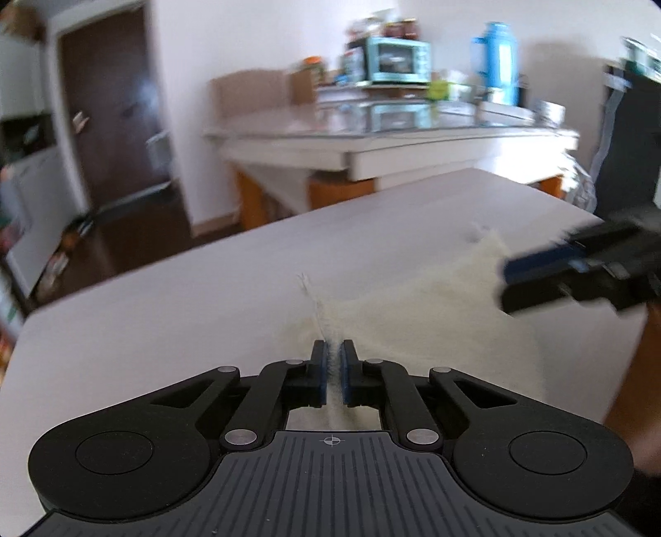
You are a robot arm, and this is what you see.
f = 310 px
Tell me whether the spot at (103, 329) is closer to the camera than the spot at (486, 122).
1: No 2: Yes
=> 2
Is it the spot at (243, 96) or the spot at (505, 357) that's farther from the camera?
1: the spot at (243, 96) 2: the spot at (505, 357)
=> 1
Estimate how far the spot at (505, 357) lies from the spot at (486, 122) in the physical scene.
1: 37.9 cm 2: 26.3 cm 3: 54.7 cm
=> 3
Are the camera and the spot at (240, 352) separated by more than 50 cm?
1: Yes 2: No
=> 2
Can you see whether the spot at (245, 79) or the spot at (116, 59) is farther from the camera?
1: the spot at (245, 79) 2: the spot at (116, 59)
=> 2
Length of the straight line joining the spot at (116, 59) and the spot at (240, 352)?
1: 178.3 cm 2: 344.2 cm 3: 92.3 cm 4: 664.6 cm
=> 2
